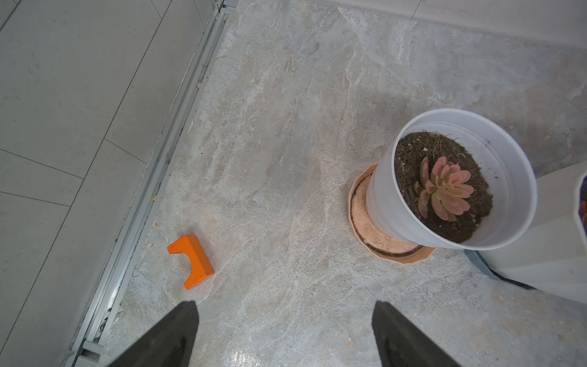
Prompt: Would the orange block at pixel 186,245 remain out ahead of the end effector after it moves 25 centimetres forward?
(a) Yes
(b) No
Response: (b) No

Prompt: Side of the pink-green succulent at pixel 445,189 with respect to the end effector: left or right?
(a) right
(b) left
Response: (a) right

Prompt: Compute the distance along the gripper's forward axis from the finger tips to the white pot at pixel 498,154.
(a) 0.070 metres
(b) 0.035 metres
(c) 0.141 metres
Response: (c) 0.141 metres

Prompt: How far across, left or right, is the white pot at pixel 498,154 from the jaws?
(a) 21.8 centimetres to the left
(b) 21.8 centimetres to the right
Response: (b) 21.8 centimetres to the right

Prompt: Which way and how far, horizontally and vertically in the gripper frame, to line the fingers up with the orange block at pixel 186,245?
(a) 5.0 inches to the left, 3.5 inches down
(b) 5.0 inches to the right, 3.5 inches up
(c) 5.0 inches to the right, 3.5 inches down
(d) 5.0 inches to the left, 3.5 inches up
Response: (a) 5.0 inches to the left, 3.5 inches down

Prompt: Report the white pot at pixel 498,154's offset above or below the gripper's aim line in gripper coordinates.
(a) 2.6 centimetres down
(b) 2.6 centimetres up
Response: (b) 2.6 centimetres up

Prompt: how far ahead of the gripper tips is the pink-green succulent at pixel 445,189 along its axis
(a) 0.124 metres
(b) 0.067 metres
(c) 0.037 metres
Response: (a) 0.124 metres

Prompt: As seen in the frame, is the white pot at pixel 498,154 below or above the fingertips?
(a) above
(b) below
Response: (a) above

